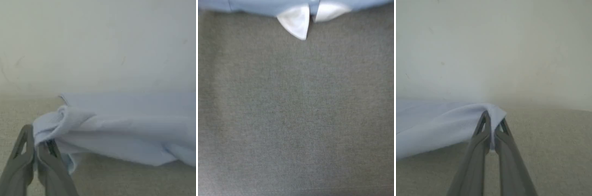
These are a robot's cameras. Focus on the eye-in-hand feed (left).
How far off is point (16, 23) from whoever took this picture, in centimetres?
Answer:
~30.5 cm
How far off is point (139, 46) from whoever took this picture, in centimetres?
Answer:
~41.6 cm
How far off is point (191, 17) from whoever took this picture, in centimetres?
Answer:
~41.1 cm
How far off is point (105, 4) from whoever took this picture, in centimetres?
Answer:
~34.1 cm
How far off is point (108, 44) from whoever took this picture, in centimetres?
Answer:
~39.0 cm
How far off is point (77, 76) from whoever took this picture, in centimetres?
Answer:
~41.4 cm
